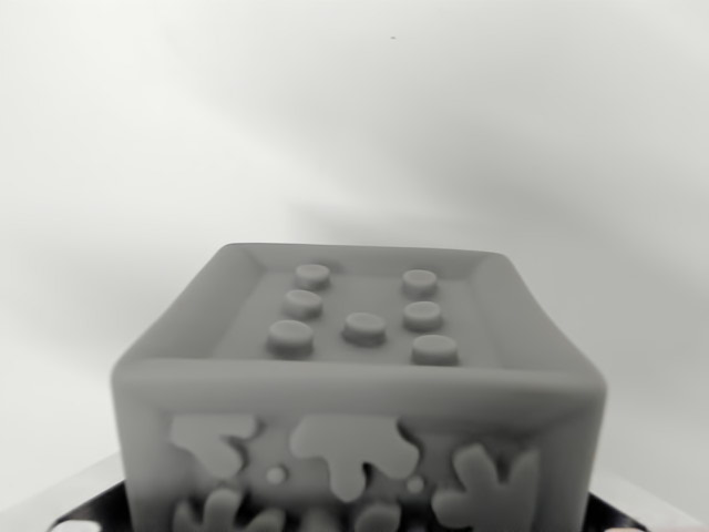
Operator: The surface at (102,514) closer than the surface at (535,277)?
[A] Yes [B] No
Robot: A
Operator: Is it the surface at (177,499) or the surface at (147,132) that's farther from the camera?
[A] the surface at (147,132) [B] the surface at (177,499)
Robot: A
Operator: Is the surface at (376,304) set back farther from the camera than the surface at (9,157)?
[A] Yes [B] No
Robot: B
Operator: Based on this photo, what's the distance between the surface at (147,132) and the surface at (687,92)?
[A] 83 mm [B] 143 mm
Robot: B
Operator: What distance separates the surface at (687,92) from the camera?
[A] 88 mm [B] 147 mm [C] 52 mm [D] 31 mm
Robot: B
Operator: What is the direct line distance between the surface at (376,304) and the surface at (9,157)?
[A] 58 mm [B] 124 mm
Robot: B
